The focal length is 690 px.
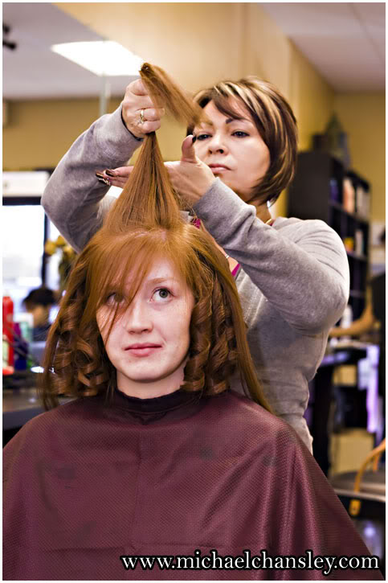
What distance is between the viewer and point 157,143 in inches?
41.4

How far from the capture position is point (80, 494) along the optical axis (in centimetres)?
109

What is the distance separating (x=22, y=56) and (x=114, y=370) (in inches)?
69.2

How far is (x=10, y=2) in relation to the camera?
7.97ft

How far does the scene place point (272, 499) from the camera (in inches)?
41.3

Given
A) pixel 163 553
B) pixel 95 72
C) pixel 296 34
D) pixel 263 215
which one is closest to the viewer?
pixel 163 553

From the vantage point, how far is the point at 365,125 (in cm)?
716

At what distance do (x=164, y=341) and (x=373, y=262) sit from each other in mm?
6557

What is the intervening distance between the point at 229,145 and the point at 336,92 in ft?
21.0

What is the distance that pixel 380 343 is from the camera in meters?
4.16

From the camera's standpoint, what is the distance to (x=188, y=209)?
1100 millimetres

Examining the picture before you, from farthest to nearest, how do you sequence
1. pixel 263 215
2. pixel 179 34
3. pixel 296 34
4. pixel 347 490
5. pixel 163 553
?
pixel 296 34 → pixel 179 34 → pixel 347 490 → pixel 263 215 → pixel 163 553

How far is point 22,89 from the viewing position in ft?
8.34

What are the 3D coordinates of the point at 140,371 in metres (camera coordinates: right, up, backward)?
(-0.08, -0.12, -1.07)

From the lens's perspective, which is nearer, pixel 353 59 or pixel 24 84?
pixel 24 84

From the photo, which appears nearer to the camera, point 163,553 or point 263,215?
point 163,553

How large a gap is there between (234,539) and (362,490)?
4.84 feet

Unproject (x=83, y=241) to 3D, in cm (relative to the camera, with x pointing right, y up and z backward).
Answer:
(-21, 9, -130)

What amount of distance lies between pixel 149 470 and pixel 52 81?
1.98 m

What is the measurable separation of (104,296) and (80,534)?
37cm

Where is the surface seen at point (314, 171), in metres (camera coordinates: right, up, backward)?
(1.00, 1.00, -5.75)

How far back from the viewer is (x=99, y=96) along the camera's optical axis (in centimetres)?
287

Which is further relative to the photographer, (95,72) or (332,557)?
(95,72)
